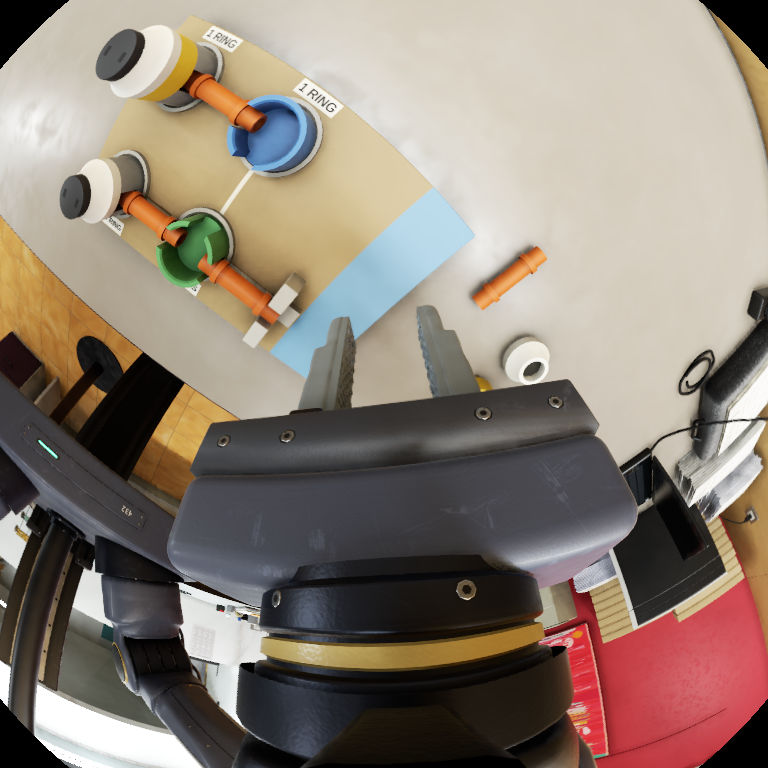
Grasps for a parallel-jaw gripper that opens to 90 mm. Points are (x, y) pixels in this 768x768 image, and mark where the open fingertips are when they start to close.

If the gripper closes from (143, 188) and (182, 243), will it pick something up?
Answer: No

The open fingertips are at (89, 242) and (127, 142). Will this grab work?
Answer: No

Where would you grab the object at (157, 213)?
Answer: [[146, 245], [181, 183]]

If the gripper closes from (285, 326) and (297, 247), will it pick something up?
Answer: No

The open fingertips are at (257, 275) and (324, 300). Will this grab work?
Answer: Yes

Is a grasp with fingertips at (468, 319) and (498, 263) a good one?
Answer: No

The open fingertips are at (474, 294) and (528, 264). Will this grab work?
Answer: No

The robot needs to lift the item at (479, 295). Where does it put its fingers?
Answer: [[495, 259], [517, 289]]

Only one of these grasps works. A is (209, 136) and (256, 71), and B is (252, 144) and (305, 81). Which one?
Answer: A

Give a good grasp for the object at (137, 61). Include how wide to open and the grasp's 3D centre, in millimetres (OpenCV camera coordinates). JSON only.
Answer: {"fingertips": [[215, 129], [252, 84]], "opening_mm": 39, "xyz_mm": [-99, -182, 118]}

